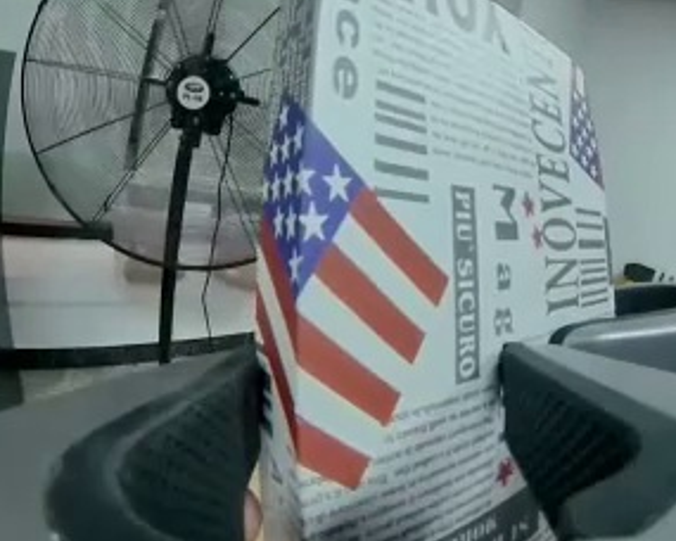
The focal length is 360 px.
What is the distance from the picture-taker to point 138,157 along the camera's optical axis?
0.67 meters

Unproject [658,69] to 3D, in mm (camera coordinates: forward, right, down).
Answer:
(1597, 2160, -1229)

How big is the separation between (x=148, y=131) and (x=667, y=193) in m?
2.78

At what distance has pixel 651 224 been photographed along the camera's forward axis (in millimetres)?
1899

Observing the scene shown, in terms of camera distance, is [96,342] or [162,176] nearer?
[162,176]

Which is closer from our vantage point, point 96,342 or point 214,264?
point 214,264

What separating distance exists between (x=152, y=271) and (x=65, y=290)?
0.996 ft

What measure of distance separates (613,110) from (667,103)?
385mm

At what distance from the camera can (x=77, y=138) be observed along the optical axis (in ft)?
1.95

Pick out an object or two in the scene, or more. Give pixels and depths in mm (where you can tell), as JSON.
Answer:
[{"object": "large standing fan", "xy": [176, 86], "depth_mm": 616}, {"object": "book", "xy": [411, 359]}]

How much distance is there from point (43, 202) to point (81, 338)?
1.560ft

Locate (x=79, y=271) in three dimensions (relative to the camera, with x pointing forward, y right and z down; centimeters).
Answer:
(111.1, -86.8, 4.2)

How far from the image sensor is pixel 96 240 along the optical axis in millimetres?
1256

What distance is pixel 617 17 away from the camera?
168.6 centimetres

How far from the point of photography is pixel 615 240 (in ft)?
6.88

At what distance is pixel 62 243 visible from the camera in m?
1.17

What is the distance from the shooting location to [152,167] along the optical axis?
70.2 centimetres
